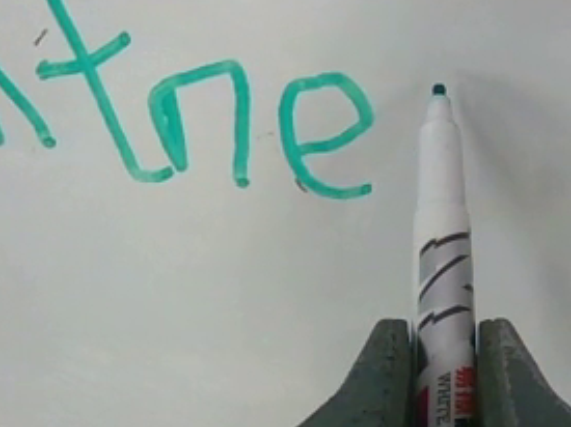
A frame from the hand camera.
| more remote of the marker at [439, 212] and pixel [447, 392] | the marker at [439, 212] |
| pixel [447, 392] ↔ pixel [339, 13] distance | 97 millimeters |
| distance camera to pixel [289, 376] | 245 millimeters |
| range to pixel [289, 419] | 256 millimeters |
